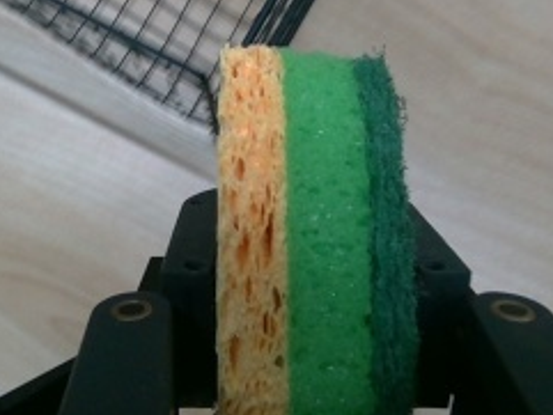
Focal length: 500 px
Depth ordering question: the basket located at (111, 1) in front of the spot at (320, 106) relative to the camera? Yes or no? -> No
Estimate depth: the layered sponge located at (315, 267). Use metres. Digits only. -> 0.066
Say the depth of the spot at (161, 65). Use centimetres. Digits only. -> 22.1
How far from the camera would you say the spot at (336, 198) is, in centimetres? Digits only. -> 6.7
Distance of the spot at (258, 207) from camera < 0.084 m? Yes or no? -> Yes
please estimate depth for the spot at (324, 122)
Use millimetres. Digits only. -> 70
